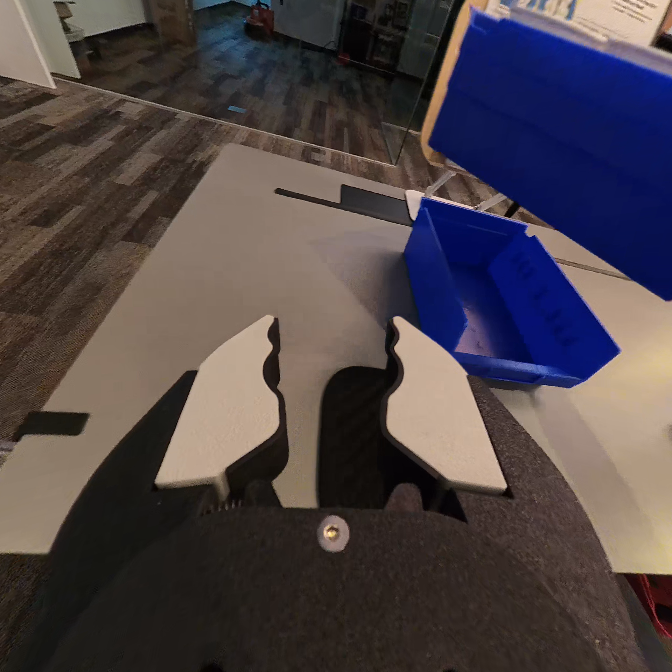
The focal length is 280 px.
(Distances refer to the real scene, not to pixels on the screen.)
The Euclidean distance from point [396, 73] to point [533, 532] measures 6.71 m.
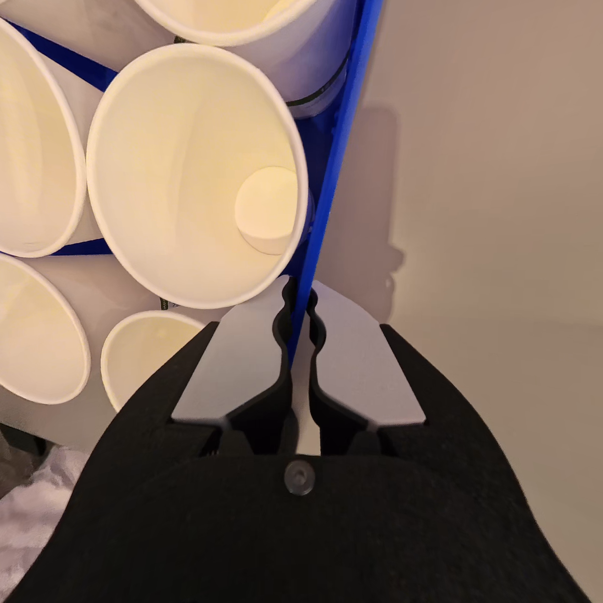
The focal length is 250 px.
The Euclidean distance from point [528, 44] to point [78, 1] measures 0.23 m.
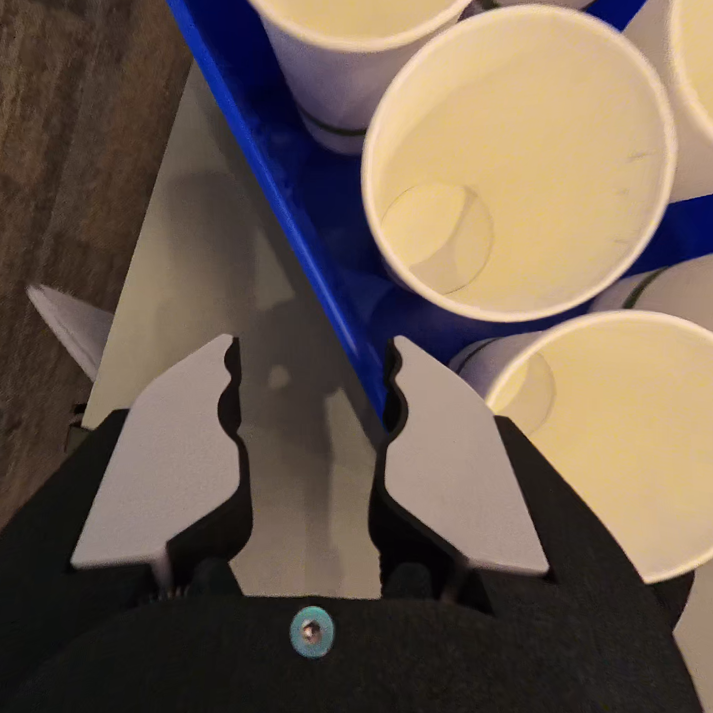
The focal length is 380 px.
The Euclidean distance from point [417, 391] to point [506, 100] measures 0.12 m.
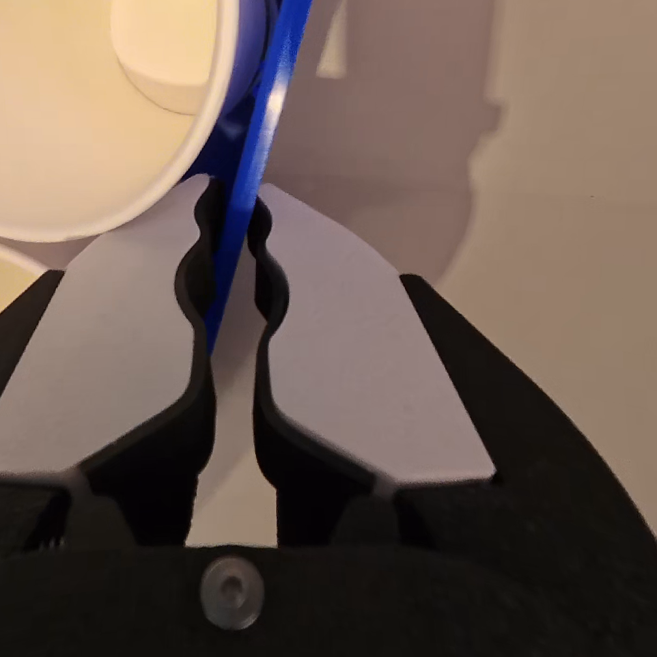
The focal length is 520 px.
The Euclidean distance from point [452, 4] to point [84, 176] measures 0.13 m.
